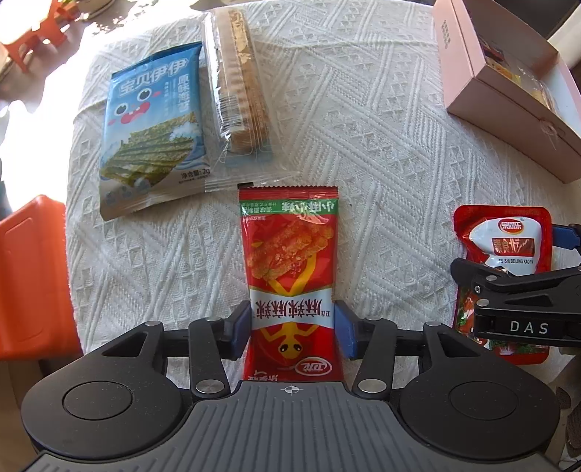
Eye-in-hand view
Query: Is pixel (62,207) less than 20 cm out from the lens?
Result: no
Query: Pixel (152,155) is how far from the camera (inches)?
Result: Roughly 6.2 in from the viewpoint.
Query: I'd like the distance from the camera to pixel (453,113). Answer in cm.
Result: It's 19.2 cm away.
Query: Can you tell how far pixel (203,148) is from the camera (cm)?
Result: That's 16.1 cm.
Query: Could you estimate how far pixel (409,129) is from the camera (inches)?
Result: It's 7.4 in away.
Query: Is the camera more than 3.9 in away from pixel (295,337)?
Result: yes
